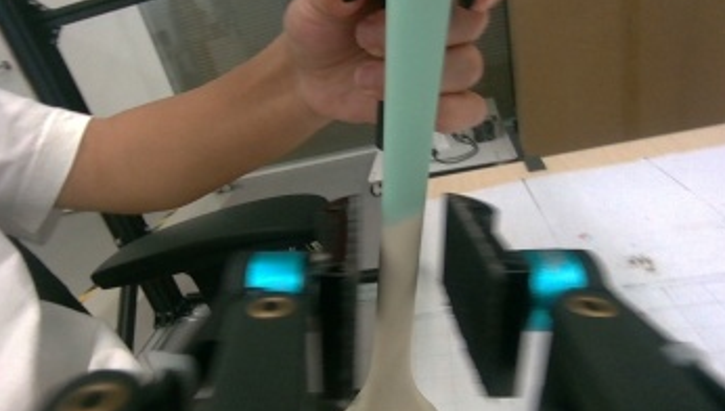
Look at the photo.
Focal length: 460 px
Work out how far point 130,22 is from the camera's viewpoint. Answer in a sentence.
The camera depth at point 130,22 is 89.6 in.
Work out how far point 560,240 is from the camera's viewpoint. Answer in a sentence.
The camera depth at point 560,240 is 14.7 in.
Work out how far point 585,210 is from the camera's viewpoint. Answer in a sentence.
The camera depth at point 585,210 is 16.0 in.
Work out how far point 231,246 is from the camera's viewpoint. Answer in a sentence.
The camera depth at point 231,246 is 17.1 in.
